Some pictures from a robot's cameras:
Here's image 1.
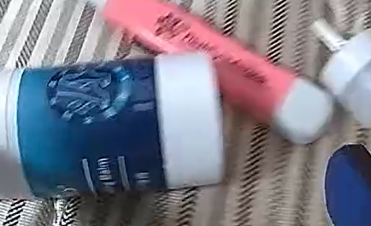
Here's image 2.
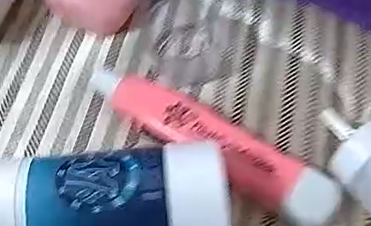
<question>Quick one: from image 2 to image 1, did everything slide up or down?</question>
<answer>up</answer>
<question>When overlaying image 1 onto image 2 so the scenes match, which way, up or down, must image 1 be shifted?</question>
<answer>down</answer>
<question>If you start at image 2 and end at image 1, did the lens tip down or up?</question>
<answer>down</answer>
